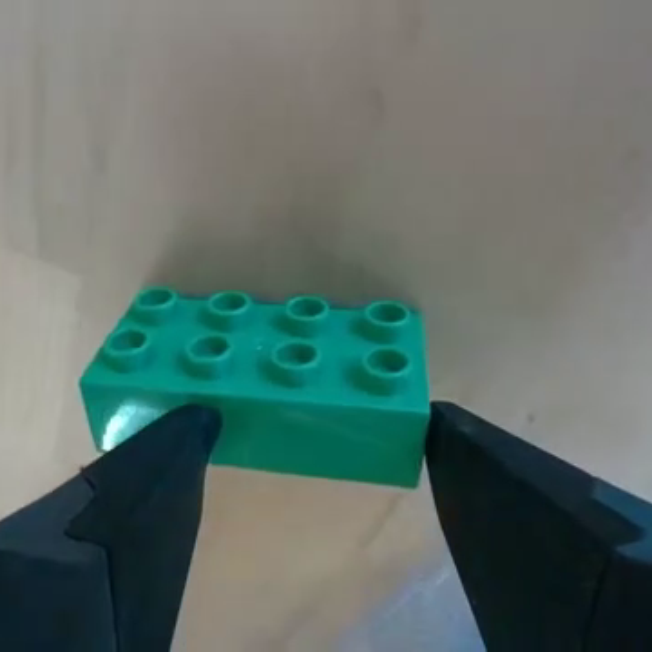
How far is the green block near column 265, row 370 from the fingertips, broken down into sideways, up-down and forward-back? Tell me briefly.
Move 0.009 m left, 0.012 m up and 0.003 m forward.
